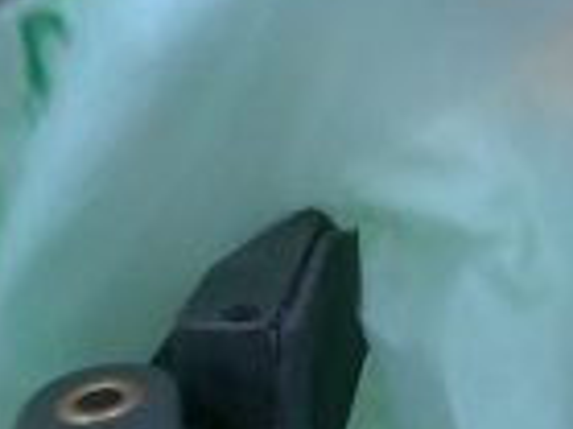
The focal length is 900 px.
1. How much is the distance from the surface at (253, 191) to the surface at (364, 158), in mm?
12
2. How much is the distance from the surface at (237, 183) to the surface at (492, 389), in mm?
34
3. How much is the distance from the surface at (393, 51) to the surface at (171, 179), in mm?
26
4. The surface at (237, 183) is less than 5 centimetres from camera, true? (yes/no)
no
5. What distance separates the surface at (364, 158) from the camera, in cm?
9.7
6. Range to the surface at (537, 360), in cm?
9.2
